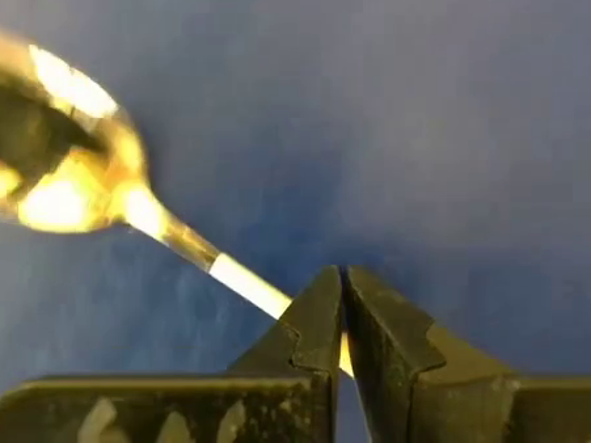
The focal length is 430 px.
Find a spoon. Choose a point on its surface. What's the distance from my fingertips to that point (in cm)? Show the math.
Where the fingertips would meet: at (343, 285), depth ≈ 11.0 cm
Spoon: at (7, 130), depth ≈ 10.3 cm
Forward = object depth − fingertip depth = 10.3 − 11.0 = -0.7 cm
Right of the fingertips ≈ -8.3 cm
Down from the fingertips ≈ -3.9 cm
Total distance = √(forward² + right² + down²) = √((-0.7)² + (-8.3)² + (-3.9)²) = 9.2 cm
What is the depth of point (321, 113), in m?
0.110
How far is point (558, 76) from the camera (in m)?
0.112
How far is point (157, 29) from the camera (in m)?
0.107
